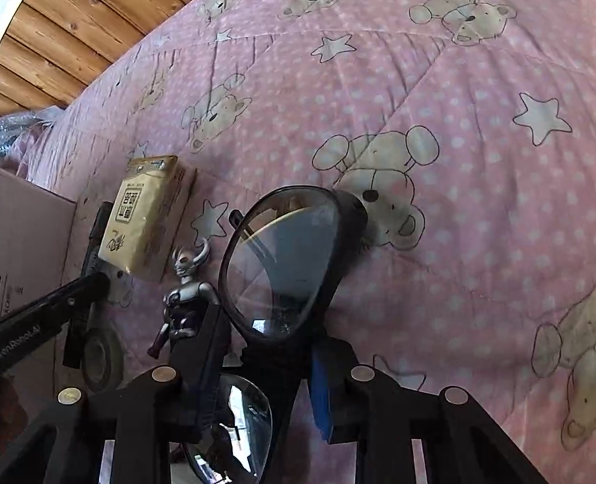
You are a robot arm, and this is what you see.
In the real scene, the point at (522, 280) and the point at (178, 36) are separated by 38.5 centimetres, point to point.
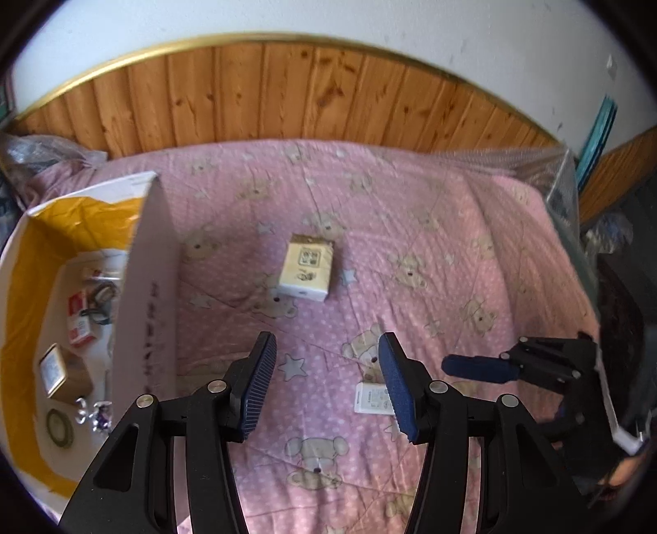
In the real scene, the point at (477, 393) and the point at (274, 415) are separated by 23.7 centimetres, point to point.
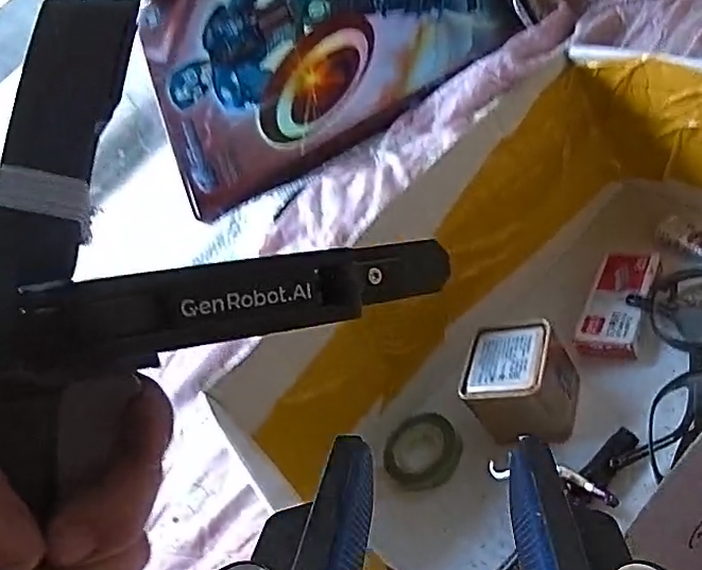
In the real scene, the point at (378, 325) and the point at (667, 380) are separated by 16.8 centimetres, point to point.
